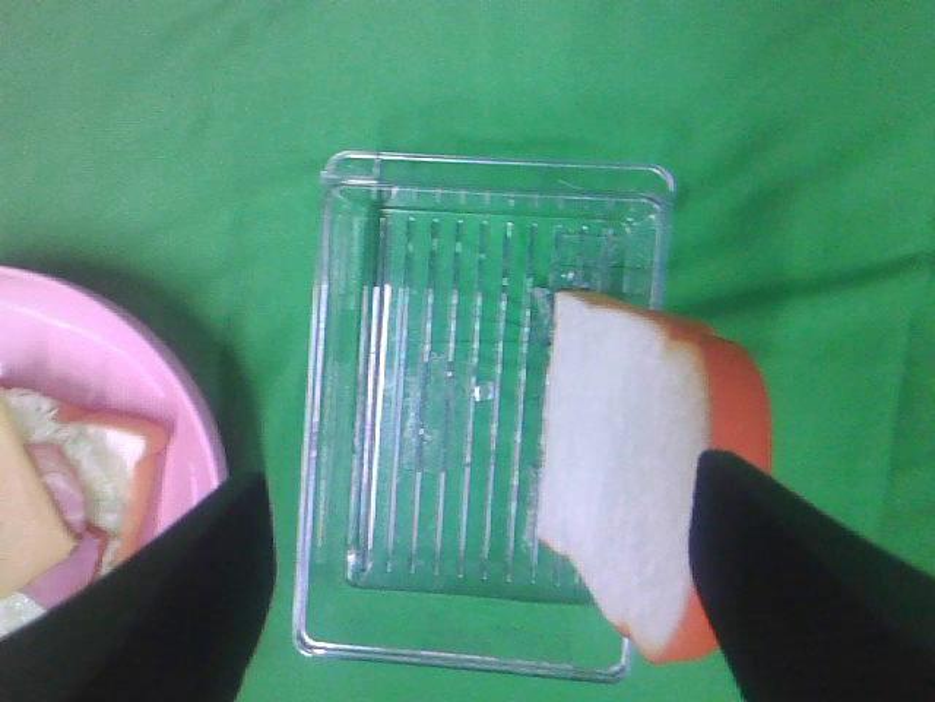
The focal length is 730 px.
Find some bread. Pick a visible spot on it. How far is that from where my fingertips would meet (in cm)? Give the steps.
Where the fingertips would meet: at (468, 515), depth ≈ 12.0 cm
Bread: at (647, 391), depth ≈ 22.3 cm
Ahead = object depth - fingertip depth = 22.3 - 12.0 = 10.3 cm
Right of the fingertips ≈ 5.5 cm
Down from the fingertips ≈ -1.1 cm
Distance = √(ahead² + right² + down²) = √(10.3² + 5.5² + (-1.1)²) = 11.7 cm
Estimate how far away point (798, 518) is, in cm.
9.4
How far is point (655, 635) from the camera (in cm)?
20.8
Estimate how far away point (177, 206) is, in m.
0.331
